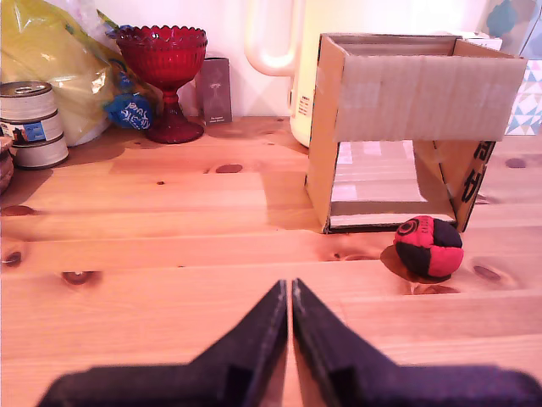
> If I'm looking through this camera, how far away is the footbag near 430,247? Answer in a sentence.
From the viewpoint of this photo, the footbag near 430,247 is 32.4 cm away.
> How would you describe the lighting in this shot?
Bright, with a warm pinkish tint
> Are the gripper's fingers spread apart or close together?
They are close together, nearly touching at the tips.
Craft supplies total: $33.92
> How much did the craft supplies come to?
$33.92
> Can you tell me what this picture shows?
A robot gripper points across a wooden table toward an open cardboard box and a small red and black ball, with cans, a red glass goblet, a yellowish plastic bag and other items behind.
